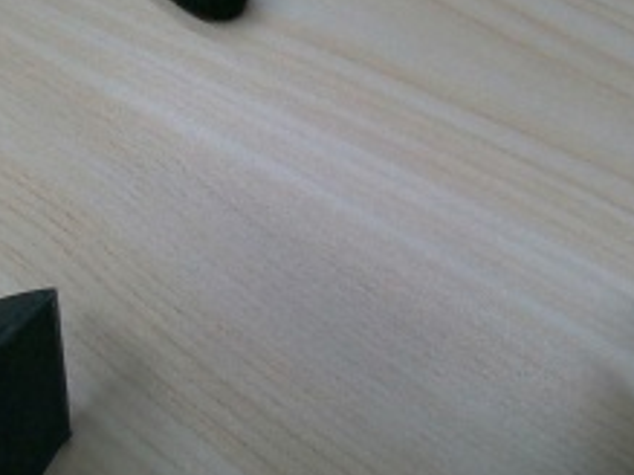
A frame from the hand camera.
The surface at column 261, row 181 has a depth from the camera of 0.119 metres.
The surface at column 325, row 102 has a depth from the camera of 0.128 metres.
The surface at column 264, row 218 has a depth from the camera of 0.114 metres.
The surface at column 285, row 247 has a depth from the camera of 0.112 metres.
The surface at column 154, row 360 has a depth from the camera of 0.100 metres.
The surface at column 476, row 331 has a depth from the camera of 0.105 metres.
